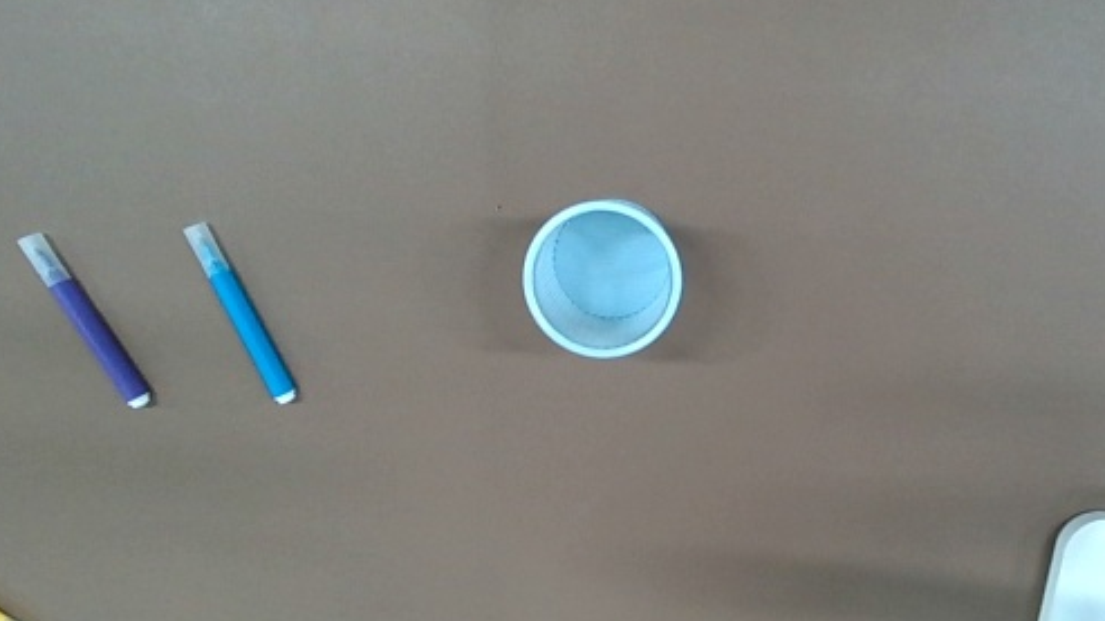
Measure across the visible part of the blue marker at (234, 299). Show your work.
Physical span ≈ 13.4 cm
Endpoints: (194, 225), (289, 401)
Apparent span = sqrt((289 - 194)^2 + (401 - 225)^2) = 200 px
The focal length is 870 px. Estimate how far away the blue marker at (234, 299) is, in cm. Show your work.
Distance from the camera = focal length * physical span / apparent span = 870 * 13.4 / 200 = 58.3 cm
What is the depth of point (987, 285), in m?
0.590
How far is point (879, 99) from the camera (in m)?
0.559
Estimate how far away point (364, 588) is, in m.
0.658
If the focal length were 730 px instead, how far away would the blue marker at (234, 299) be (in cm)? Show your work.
Distance from the camera = focal length * physical span / apparent span = 730 * 13.4 / 200 = 48.9 cm
